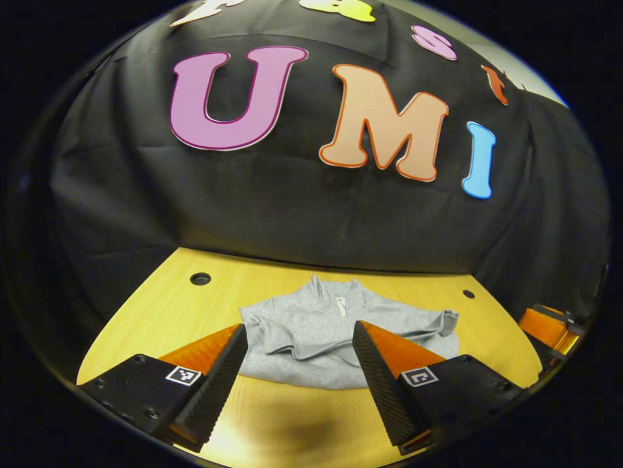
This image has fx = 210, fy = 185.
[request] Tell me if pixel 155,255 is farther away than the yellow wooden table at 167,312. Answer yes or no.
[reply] Yes
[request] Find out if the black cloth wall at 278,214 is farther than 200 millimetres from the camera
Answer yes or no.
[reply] Yes
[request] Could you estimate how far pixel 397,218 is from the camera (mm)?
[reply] Roughly 500 millimetres
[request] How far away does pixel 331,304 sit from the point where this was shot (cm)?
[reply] Roughly 43.0 centimetres
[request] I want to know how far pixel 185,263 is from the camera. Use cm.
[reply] Roughly 48.3 centimetres
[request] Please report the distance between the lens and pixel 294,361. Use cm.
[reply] Roughly 27.4 centimetres
